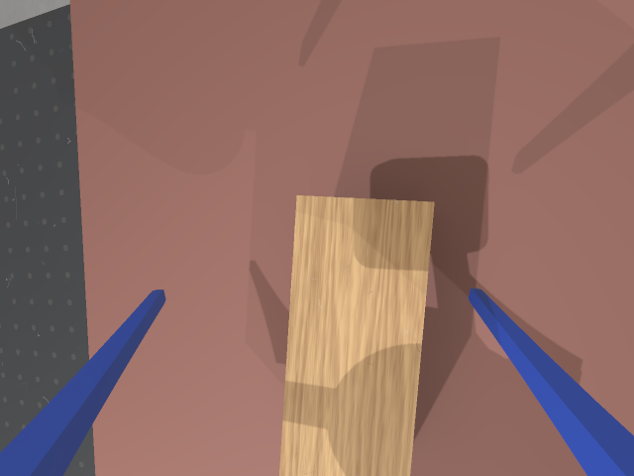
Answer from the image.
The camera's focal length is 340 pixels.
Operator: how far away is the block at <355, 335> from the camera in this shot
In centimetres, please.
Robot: 12
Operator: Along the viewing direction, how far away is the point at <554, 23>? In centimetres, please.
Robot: 14
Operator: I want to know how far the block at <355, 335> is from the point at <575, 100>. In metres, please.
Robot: 0.13
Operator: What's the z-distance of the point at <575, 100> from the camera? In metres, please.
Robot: 0.14
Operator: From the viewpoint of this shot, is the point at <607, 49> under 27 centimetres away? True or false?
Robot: true
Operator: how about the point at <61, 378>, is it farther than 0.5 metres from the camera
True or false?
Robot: false
